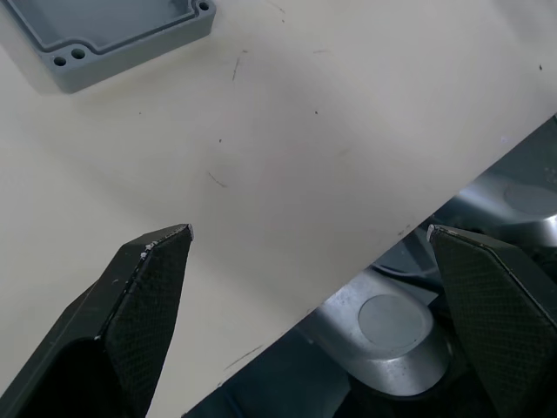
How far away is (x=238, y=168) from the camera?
17.4cm

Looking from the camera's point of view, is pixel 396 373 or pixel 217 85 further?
pixel 396 373

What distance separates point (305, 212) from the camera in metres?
0.180

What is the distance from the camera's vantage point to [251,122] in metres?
0.182

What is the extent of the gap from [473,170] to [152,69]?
206mm

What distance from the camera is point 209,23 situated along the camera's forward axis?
0.179 m

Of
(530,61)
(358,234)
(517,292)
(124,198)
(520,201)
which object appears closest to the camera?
(517,292)

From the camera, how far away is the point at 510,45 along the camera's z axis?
266 mm

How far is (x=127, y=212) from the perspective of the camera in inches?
5.97

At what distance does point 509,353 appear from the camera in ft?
0.220

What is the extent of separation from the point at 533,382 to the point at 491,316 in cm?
1.4

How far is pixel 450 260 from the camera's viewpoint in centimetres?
9.1

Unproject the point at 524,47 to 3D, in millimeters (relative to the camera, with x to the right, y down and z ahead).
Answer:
(197, -129, 271)

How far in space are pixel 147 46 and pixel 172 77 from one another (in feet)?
0.060

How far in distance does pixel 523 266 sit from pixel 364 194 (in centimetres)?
12.7

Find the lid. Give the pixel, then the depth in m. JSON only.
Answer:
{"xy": [104, 35], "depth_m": 0.163}

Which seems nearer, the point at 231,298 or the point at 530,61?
the point at 231,298

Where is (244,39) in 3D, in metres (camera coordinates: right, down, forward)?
(-0.020, -0.096, 0.193)
